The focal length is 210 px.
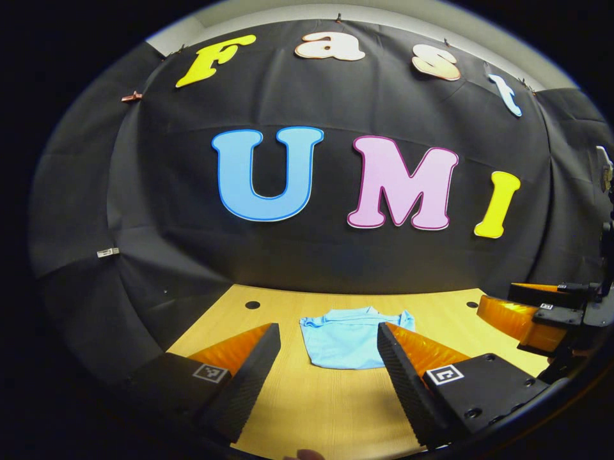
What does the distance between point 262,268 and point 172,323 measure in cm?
50.8

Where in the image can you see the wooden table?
[332,409]

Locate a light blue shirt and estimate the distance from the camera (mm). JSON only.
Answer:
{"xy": [346, 340], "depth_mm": 466}

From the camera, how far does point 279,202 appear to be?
57.7 cm

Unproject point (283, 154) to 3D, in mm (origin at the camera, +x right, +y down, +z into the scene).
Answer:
(-72, -243, 541)

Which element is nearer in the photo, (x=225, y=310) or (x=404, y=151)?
(x=404, y=151)

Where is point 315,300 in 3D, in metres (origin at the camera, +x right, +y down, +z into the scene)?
(0.027, 0.288, 0.695)

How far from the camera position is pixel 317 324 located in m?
0.550

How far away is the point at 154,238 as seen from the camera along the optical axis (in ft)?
2.030

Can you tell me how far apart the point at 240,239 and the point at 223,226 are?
0.073m

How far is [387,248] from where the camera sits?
0.610 meters

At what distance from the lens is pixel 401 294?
0.692 m

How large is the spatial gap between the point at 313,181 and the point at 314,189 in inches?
1.07

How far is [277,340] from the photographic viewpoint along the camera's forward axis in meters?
0.133

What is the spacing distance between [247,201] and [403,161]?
1.561 ft

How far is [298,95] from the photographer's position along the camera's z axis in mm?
490

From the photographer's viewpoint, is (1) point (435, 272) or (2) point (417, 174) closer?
(2) point (417, 174)

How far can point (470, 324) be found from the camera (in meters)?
0.437
